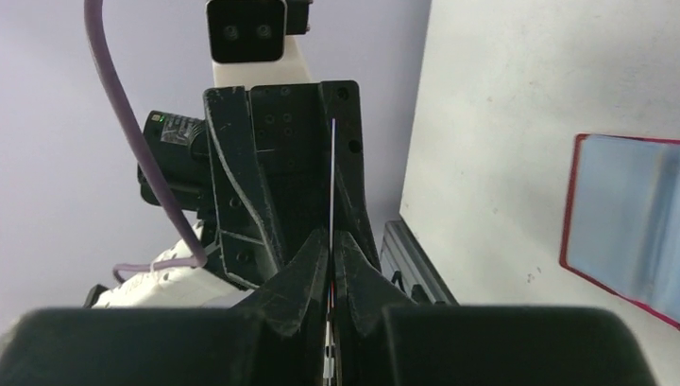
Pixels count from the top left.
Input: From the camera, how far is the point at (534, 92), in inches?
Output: ~14.5 in
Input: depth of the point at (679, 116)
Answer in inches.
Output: ~9.2 in
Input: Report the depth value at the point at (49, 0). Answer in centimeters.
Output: ~57.9 cm
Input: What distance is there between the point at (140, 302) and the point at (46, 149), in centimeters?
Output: ~42.5 cm
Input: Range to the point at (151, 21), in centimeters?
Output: ~60.9 cm
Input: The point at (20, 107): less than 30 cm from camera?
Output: no
